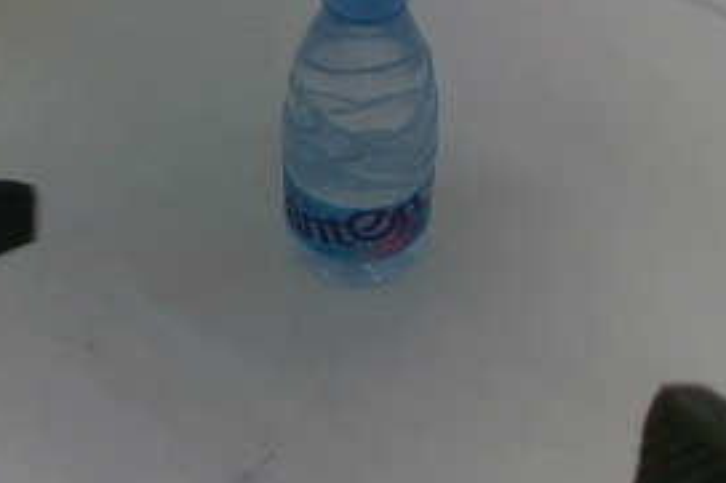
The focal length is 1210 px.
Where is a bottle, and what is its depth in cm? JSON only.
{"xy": [364, 78], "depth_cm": 44.7}
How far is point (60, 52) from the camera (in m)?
0.642
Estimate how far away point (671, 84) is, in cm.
60.5
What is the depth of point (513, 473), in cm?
48.0
